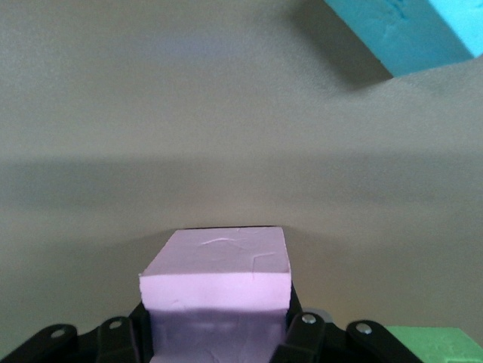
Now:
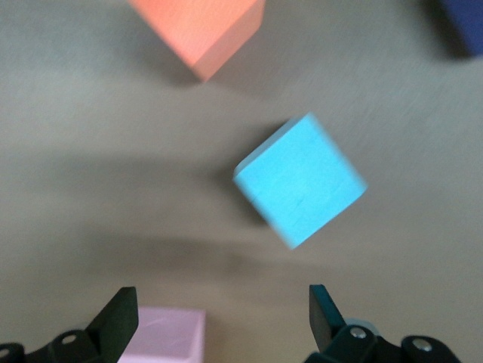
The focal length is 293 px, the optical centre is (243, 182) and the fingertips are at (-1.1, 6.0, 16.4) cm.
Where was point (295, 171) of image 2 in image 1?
out of view
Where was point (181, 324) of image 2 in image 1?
[255, 239]
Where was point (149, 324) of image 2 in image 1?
[208, 242]
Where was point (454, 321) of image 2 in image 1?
out of view
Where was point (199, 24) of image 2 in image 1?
out of view
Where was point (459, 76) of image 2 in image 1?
out of view
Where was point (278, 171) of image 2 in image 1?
out of view
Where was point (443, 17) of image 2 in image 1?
out of view
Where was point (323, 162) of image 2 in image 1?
out of view
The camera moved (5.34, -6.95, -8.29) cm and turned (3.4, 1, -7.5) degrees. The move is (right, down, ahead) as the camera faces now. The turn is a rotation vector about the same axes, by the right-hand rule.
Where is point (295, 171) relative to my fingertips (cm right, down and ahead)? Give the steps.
Match in image 1: out of view, so can't triangulate
Depth ~ 18.3 cm
Right of the camera = (x - centre x) * depth / focal length = (295 - 243) * 18.3 / 293 = 3.2 cm
Down from the camera = (y - centre y) * depth / focal length = (171 - 182) * 18.3 / 293 = -0.7 cm
Offset = (right, down, depth) - fingertips = (3.2, -0.7, 18.3) - (-1.1, 6.0, 16.4) = (4.3, -6.7, 1.9) cm
Between the fingers? no
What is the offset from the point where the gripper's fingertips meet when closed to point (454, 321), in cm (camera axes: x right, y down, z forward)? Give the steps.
Match in image 1: out of view, so can't triangulate
Depth ~ 26.1 cm
Right of the camera ~ 19.1 cm
Down from the camera ~ 12.5 cm
Offset = (right, down, depth) - fingertips = (19.1, 12.5, 26.1) - (-1.1, 6.0, 16.4) = (20.2, 6.5, 9.7) cm
Between the fingers? no
